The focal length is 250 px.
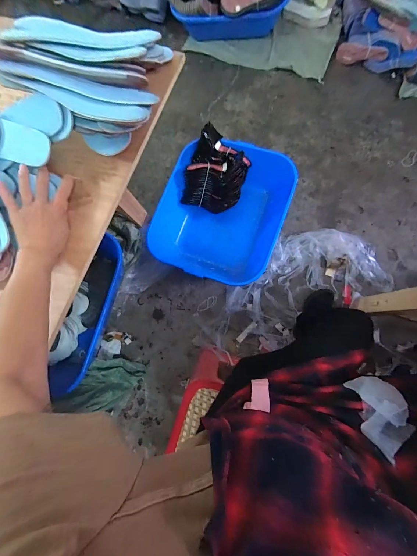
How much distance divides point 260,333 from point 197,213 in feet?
2.02

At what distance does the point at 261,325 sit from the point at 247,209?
0.54m

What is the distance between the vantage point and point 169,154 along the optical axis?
125.1cm

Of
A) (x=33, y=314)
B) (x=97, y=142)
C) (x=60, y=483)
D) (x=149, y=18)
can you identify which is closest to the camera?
(x=60, y=483)

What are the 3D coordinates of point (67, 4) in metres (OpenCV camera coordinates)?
(-0.881, -1.706, 1.542)

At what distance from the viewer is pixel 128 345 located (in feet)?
3.65

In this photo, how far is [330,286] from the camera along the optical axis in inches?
42.35

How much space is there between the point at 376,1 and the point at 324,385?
1.64 meters

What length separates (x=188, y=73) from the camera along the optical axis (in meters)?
1.41

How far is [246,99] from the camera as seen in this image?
126.7 centimetres

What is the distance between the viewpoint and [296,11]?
4.262ft

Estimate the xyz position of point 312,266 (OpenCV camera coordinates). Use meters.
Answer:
(0.452, -0.052, 1.079)

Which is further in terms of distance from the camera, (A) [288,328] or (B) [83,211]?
(A) [288,328]

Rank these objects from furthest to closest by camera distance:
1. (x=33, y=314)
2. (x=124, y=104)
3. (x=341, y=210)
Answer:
(x=341, y=210) > (x=124, y=104) > (x=33, y=314)

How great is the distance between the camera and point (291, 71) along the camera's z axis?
4.209ft

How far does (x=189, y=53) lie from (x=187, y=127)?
0.49 metres

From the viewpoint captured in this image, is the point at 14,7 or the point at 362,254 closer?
the point at 362,254

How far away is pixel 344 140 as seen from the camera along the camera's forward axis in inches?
49.32

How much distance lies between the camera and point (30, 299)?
350 millimetres

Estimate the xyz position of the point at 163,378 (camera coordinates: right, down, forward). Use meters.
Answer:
(-0.196, 0.438, 1.075)

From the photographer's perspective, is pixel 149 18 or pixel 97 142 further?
pixel 149 18

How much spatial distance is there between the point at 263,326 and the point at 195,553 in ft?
3.06

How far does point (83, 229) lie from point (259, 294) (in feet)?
2.57
